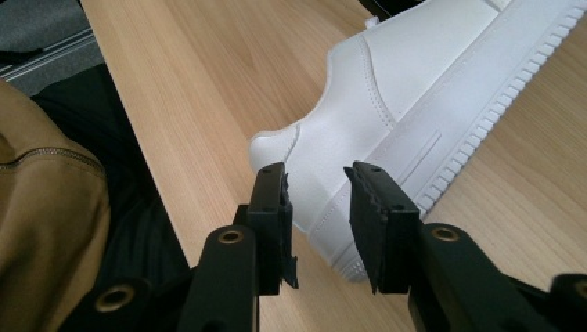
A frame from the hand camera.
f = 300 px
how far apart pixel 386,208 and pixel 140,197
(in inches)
13 in
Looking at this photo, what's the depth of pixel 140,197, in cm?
It's about 34 cm away.
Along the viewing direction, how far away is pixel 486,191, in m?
0.21 m, roughly.
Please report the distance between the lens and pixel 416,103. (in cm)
Pixel 416,103 sits about 15 cm away.
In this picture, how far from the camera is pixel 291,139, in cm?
Depth: 16 cm.
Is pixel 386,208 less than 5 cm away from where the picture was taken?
nope
